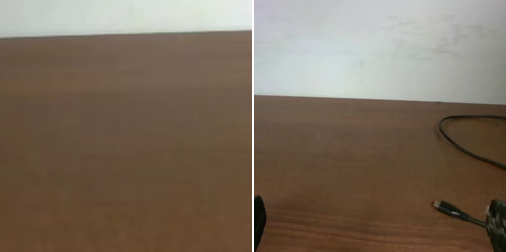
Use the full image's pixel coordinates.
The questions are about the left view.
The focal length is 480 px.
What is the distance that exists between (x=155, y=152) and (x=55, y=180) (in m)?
0.093

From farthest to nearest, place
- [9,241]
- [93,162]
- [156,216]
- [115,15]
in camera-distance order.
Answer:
[115,15] > [93,162] > [156,216] > [9,241]

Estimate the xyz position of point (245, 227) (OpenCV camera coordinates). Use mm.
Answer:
(83, 72, 352)

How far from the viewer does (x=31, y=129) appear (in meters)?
0.439

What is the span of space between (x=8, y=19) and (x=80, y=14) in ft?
0.308

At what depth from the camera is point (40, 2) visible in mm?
597

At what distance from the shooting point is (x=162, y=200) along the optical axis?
37.0 cm

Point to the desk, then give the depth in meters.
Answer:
(81,129), 0.444 meters

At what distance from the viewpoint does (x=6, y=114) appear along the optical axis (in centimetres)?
45.8

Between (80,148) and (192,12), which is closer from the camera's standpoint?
(80,148)

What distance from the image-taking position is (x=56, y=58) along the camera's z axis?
22.34 inches

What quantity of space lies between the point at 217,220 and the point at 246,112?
161 mm

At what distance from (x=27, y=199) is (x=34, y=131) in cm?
9.2

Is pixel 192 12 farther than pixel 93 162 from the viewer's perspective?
Yes

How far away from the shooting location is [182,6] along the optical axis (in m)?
0.633

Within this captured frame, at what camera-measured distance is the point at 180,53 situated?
1.940 ft

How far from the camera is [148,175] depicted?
0.394 metres

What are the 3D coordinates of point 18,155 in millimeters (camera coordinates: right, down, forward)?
(-93, 25, 406)
